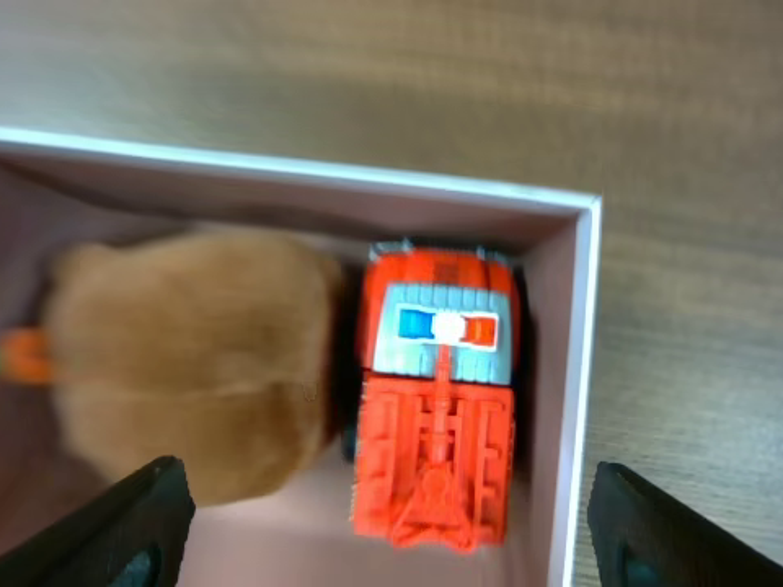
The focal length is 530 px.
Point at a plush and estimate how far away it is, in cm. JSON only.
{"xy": [188, 320], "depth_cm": 14.8}
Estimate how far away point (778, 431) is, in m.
0.224
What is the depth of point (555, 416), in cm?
14.7
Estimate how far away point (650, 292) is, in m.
0.229
